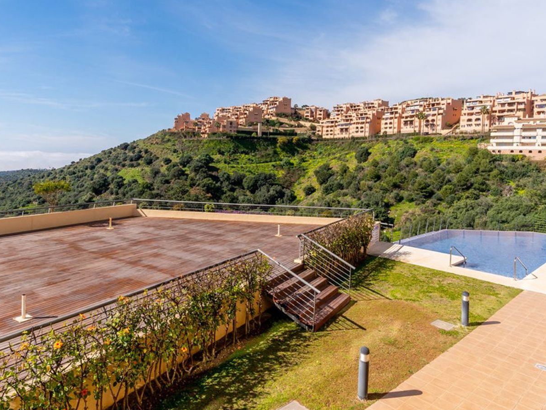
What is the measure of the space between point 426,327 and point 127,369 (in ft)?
20.0

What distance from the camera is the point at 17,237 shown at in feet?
42.9

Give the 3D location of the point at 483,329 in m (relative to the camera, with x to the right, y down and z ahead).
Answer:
(4.31, 2.54, 8.21)

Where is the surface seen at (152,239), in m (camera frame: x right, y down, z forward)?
(-4.62, 1.29, 13.24)

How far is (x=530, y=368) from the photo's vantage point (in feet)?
22.3

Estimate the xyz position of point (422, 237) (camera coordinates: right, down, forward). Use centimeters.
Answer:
(685, 144, 1781)

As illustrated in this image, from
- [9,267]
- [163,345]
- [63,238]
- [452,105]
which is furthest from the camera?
[452,105]

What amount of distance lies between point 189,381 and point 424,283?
7318mm

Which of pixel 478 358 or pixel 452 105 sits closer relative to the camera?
pixel 478 358

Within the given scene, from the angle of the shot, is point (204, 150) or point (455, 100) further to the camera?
point (455, 100)

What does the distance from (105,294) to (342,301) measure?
5.51 meters

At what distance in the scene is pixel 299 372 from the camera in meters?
6.43

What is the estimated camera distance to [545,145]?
55.8 m

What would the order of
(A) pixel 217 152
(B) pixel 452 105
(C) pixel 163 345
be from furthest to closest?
(B) pixel 452 105 → (A) pixel 217 152 → (C) pixel 163 345

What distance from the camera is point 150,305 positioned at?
18.2 feet

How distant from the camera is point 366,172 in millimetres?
51661

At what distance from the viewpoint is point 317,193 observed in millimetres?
48861

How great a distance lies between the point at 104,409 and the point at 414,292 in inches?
310

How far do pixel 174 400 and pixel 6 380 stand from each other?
2477 millimetres

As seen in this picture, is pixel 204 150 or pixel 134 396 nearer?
pixel 134 396

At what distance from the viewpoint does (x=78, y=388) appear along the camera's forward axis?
4494 mm

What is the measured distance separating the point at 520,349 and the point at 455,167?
151 ft

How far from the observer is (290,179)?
5662 centimetres
